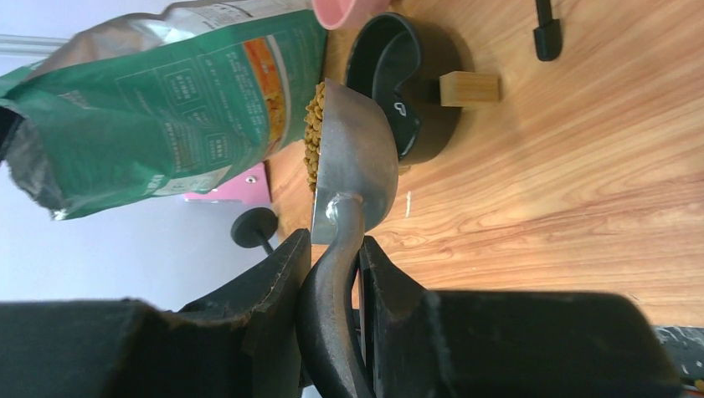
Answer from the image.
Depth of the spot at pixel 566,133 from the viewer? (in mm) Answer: 219 millimeters.
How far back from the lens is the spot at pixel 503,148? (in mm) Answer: 262 millimeters.
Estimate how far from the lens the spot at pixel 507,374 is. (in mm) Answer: 30 millimeters.
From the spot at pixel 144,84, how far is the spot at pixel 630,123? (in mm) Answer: 385 millimeters.
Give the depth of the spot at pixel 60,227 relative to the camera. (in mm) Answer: 743 millimeters.
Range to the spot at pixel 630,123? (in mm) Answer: 189 millimeters.
